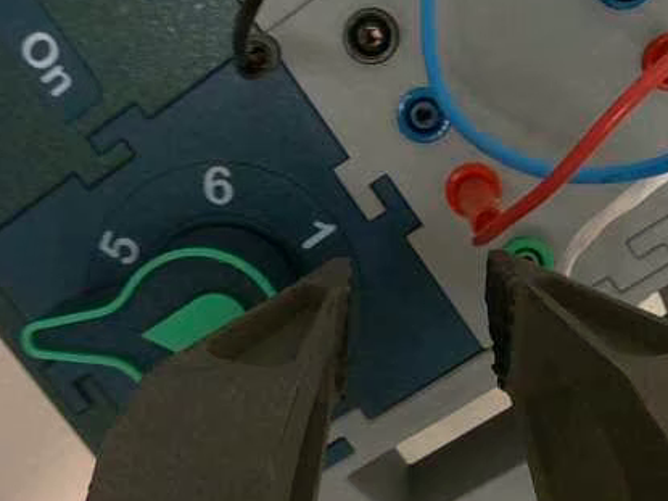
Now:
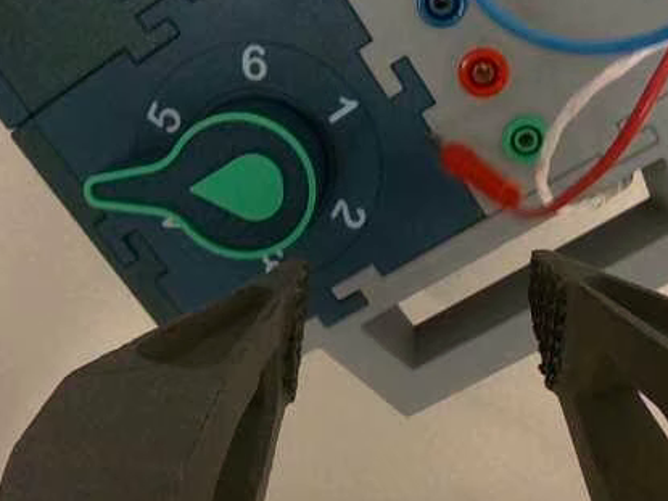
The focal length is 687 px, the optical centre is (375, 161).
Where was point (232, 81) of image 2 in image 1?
[195, 206]
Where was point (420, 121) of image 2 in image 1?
[405, 245]
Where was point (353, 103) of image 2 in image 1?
[329, 228]
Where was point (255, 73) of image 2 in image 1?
[219, 197]
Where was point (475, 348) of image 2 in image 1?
[479, 500]
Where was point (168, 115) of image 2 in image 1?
[123, 245]
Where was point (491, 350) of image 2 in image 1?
out of view
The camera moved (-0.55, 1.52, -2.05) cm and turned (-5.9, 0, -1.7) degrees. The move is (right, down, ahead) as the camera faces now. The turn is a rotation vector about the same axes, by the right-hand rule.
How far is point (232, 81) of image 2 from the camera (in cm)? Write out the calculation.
Match in image 1: (195, 206)
Lens distortion: small
Without the rotation = (195, 206) rotated by (5.9, 0, 1.7) degrees = (195, 130)
Shift in y = 130 - 81 = 49 px
Pixels from centre = 130 - 161 = -31 px
Depth = (focal length · move down - pixels from centre · move ahead) / shift = (687 · 1.52 - (-31) · (-2.05)) / 49 = (1044.24 - 63.55) / 49 = 980.69 / 49 = 20.0 cm
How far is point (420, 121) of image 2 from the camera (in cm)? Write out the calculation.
Match in image 1: (405, 245)
Lens distortion: small
Without the rotation = (405, 245) rotated by (5.9, 0, 1.7) degrees = (403, 175)
Shift in y = 175 - 121 = 54 px
Pixels from centre = 175 - 161 = 14 px
Depth = (focal length · move down - pixels from centre · move ahead) / shift = (687 · 1.52 - 14 · (-2.05)) / 54 = (1044.24 - (-28.7)) / 54 = 1072.94 / 54 = 19.9 cm
